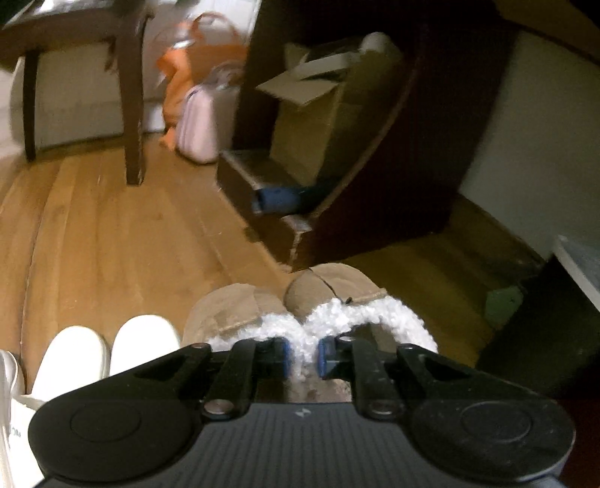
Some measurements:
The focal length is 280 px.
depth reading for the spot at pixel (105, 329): 259 mm
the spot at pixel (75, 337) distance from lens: 218 mm
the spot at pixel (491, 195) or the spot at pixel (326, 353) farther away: the spot at pixel (491, 195)
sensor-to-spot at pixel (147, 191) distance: 522 mm
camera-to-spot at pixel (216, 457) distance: 40 mm
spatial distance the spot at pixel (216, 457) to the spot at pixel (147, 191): 602 mm
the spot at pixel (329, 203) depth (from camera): 415 mm
